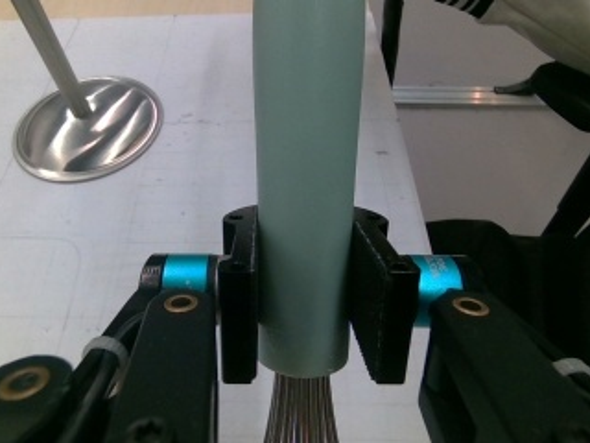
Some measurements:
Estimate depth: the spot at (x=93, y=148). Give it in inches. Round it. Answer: 14 inches
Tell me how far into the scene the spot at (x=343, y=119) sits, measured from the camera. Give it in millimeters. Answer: 85 millimeters
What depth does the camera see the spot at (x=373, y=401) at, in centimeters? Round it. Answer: 26 centimeters
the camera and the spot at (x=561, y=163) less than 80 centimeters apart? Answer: no
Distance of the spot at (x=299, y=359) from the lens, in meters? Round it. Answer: 0.10 meters
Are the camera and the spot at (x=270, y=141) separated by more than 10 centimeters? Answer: no
